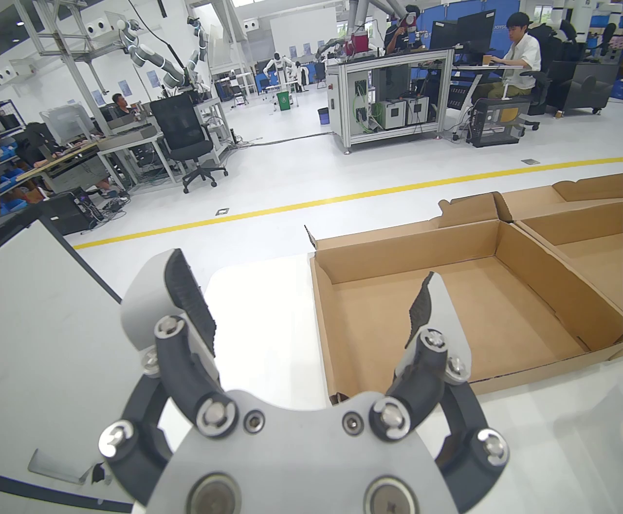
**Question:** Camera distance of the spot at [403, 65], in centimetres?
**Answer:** approximately 271.1 cm

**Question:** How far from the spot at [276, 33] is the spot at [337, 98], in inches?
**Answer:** approximately 157.9 in

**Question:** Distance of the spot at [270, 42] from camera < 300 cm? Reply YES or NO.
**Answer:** NO

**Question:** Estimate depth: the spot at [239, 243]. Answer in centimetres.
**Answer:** approximately 182.1 cm

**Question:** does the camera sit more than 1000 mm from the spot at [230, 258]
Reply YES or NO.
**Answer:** YES

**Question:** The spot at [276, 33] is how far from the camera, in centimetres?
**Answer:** approximately 489.2 cm

